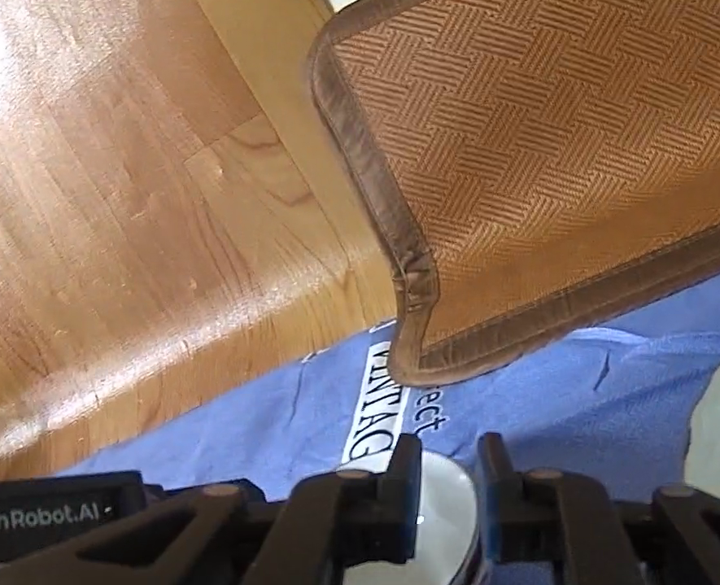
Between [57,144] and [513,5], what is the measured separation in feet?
1.367

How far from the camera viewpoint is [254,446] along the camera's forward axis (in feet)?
1.300

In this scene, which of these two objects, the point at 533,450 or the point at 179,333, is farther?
the point at 179,333

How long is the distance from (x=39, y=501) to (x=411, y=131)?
383 millimetres

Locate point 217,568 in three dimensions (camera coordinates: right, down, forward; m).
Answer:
(-0.020, 0.037, 0.075)

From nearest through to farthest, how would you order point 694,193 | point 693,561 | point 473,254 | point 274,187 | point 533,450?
point 693,561 < point 533,450 < point 694,193 < point 473,254 < point 274,187

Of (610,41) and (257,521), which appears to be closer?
(257,521)

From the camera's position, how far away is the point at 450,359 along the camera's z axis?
13.53 inches

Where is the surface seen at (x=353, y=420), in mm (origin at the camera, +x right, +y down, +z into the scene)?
(-5, 76, 357)

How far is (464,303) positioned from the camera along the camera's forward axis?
0.399 m

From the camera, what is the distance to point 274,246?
1.752 ft

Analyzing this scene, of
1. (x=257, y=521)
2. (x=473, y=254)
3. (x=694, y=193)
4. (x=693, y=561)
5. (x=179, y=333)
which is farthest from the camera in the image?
(x=179, y=333)

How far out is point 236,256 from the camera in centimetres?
54.2

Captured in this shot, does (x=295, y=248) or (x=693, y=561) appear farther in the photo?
(x=295, y=248)

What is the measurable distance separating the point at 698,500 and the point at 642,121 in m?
0.394

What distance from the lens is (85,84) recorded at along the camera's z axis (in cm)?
48.2

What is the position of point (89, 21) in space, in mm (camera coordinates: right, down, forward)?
(-243, -233, 455)

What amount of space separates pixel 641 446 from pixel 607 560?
0.160 metres

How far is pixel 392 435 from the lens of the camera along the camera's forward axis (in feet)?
1.040

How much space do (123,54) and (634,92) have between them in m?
0.417

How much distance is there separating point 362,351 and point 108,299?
0.293 metres

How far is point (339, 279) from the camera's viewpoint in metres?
0.528

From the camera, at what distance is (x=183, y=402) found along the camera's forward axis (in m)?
0.557
